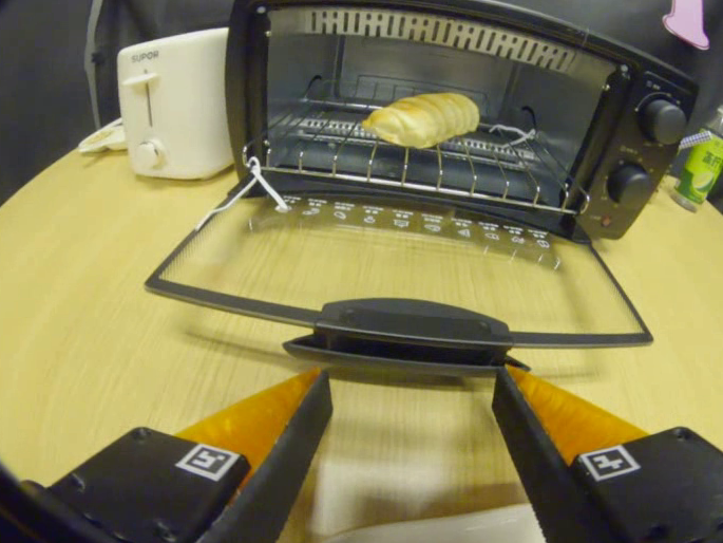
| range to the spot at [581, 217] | 8.3 inches |
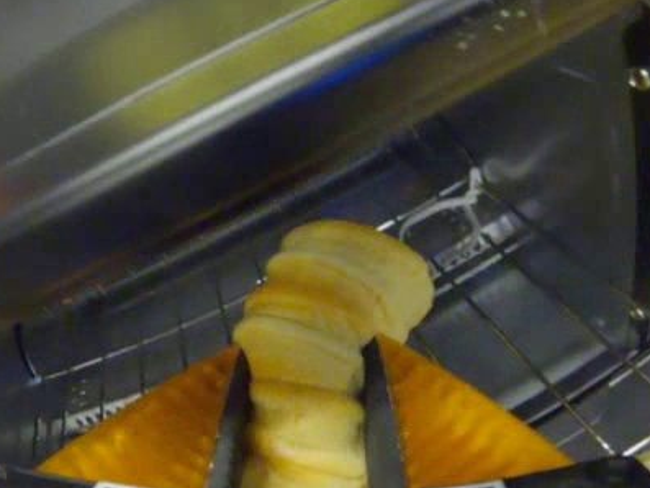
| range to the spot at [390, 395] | 4.7 inches |
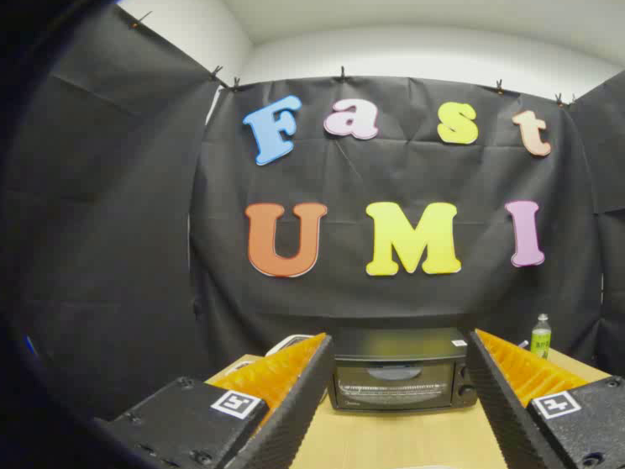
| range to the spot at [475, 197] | 36.0 inches |
